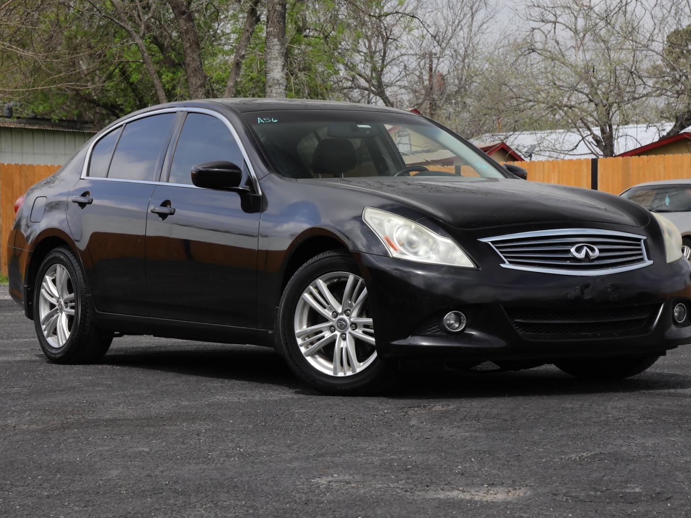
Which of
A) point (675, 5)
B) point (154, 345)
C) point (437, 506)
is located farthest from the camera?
point (675, 5)

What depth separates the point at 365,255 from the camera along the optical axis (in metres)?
5.51

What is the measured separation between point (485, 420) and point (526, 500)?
1.39 m

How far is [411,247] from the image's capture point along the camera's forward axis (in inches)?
215

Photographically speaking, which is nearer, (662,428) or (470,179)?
(662,428)

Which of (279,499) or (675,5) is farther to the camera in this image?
(675,5)

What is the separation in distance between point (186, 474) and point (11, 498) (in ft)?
1.99

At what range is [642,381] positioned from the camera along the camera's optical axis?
6.36m

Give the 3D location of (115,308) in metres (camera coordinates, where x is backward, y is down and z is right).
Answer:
(-7.28, 0.32, -1.46)

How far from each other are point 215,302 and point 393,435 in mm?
2080

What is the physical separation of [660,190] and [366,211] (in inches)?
481

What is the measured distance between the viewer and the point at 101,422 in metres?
5.19

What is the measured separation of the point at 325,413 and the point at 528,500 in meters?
1.77

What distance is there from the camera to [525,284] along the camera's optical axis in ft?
17.7

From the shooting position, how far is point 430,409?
5.32m

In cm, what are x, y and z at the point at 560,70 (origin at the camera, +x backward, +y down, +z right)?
(-4128, -682, 778)

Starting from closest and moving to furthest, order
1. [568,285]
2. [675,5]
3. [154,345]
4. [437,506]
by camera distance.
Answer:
[437,506], [568,285], [154,345], [675,5]

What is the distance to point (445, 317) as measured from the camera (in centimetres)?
541

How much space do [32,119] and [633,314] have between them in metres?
42.5

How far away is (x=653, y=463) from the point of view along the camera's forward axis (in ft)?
13.4

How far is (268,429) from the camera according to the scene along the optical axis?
16.1 feet

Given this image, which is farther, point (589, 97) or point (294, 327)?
point (589, 97)

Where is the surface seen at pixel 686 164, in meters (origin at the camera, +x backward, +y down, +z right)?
(-20.88, -1.74, 6.26)
